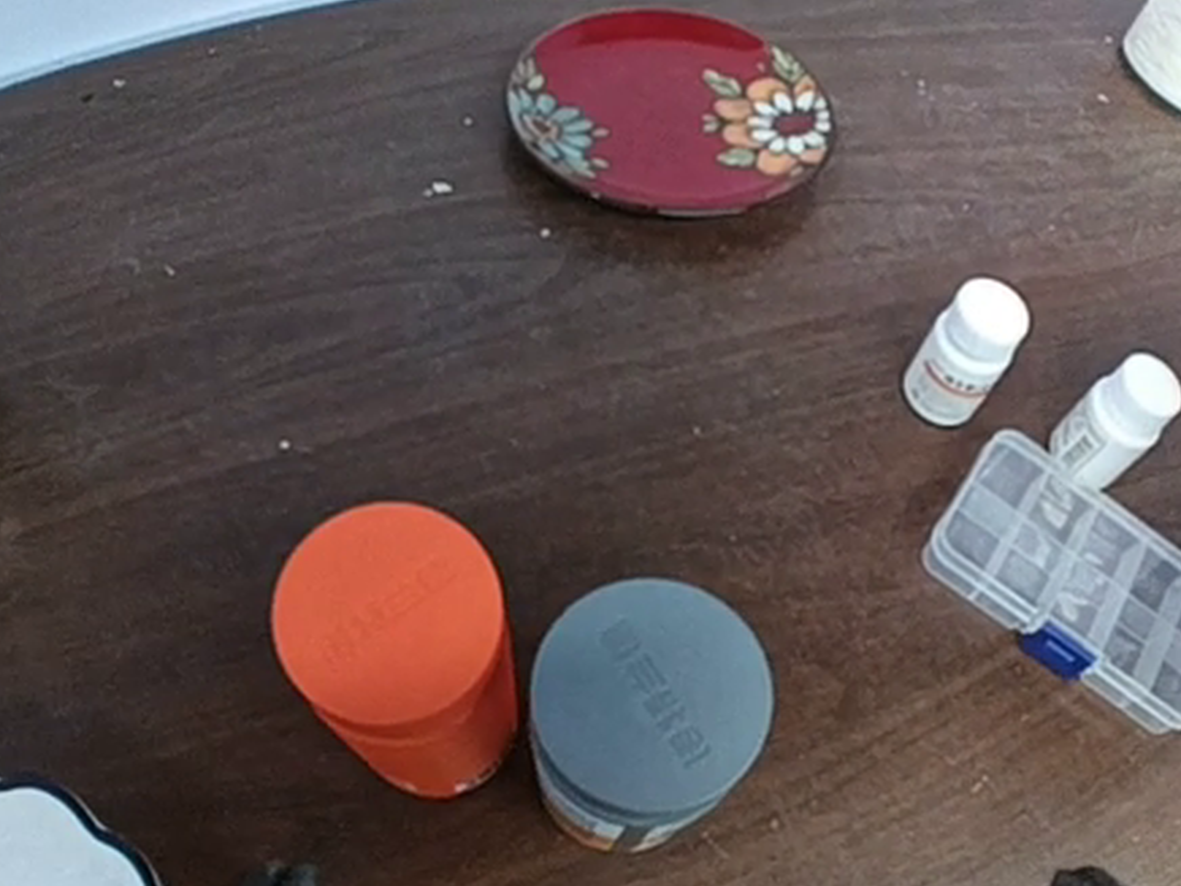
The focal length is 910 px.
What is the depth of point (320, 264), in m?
0.362
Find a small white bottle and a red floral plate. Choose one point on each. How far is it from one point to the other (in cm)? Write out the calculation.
Small white bottle: pixel (971, 342), depth: about 32.1 cm
Red floral plate: pixel (670, 112), depth: about 42.4 cm
Offset across the image: about 16.8 cm
Depth offset = 42.4 - 32.1 = 10.3 cm
Straight-line distance = sqrt(offset across the image^2 + depth offset^2) = sqrt(16.8^2 + 10.3^2) = 19.7 cm
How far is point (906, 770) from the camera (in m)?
0.292
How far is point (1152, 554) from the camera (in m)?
0.326
